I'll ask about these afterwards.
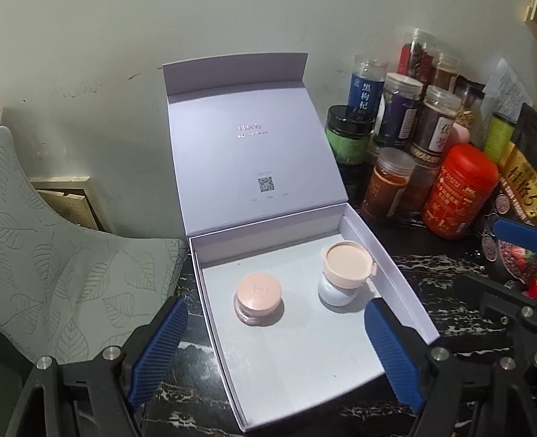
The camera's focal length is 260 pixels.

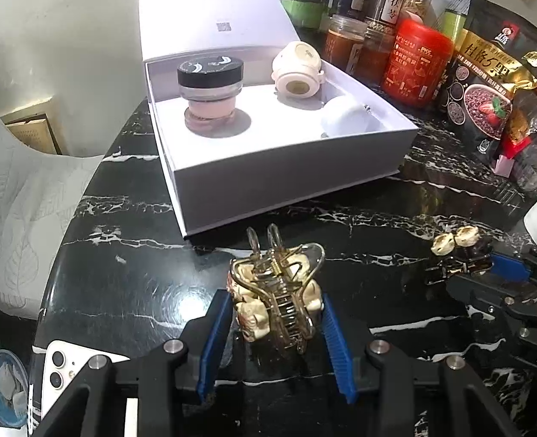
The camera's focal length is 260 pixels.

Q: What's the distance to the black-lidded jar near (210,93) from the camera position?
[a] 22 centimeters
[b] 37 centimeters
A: a
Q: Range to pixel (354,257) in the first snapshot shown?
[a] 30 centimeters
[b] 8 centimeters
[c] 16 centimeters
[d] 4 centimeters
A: a
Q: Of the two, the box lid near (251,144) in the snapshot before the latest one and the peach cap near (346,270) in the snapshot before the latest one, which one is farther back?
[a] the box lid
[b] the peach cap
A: a
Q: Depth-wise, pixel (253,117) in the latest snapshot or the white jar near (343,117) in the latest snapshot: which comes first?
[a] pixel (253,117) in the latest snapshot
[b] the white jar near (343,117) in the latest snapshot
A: b
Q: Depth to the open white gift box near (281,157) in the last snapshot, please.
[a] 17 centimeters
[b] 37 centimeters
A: a
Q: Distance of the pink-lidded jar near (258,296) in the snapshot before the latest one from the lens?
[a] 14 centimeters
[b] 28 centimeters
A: b
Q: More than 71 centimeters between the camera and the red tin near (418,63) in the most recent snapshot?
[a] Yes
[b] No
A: b
